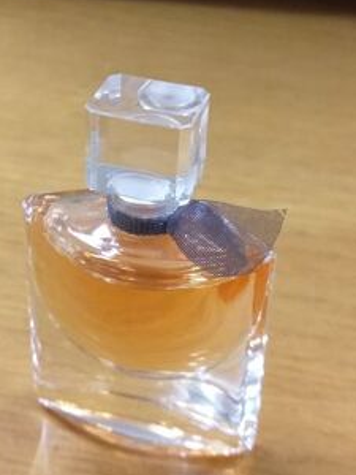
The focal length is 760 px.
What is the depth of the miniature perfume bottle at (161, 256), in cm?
10.7
